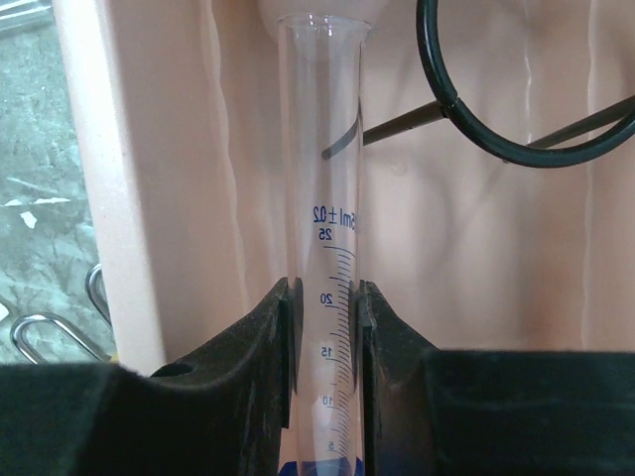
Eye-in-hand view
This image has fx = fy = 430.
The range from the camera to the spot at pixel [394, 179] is 244 millimeters.
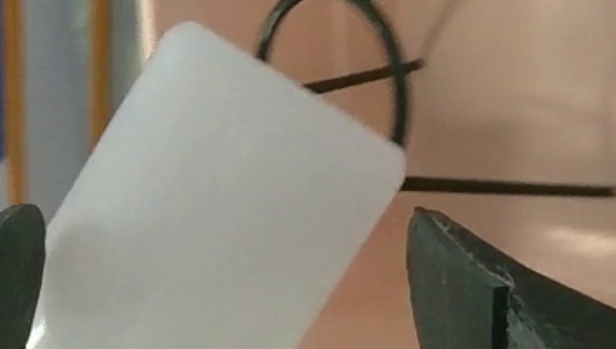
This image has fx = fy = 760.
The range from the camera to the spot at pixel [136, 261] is 150 millimeters.
